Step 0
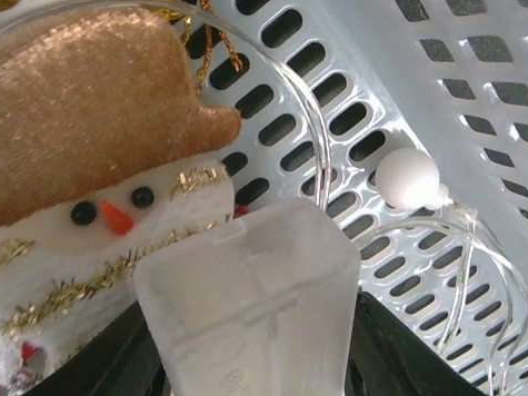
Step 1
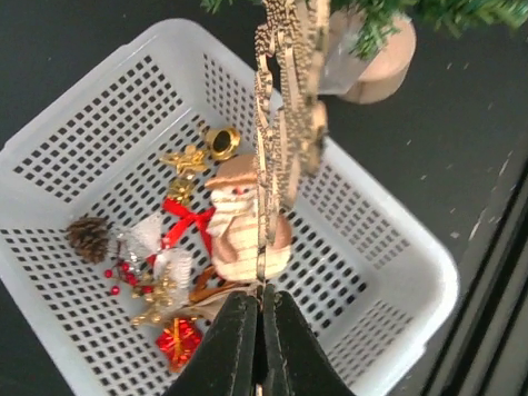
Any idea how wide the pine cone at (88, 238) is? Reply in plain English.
Side to side, the width of the pine cone at (88, 238) is about 0.039 m.
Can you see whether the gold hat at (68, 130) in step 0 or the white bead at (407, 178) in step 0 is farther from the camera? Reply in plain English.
Of the two, the gold hat at (68, 130) in step 0 and the white bead at (407, 178) in step 0, the farther is the white bead.
